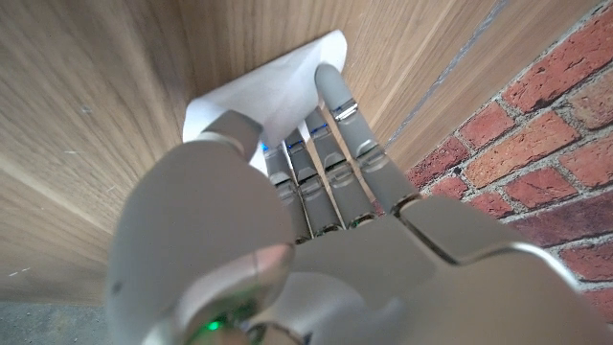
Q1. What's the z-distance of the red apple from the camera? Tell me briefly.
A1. I can't find the red apple in this picture.

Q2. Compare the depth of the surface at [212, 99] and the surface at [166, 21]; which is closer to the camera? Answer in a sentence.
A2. Between the surface at [212, 99] and the surface at [166, 21], the lens is nearest to the surface at [166, 21].

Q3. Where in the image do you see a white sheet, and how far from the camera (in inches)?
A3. [263, 91], 4.7 inches

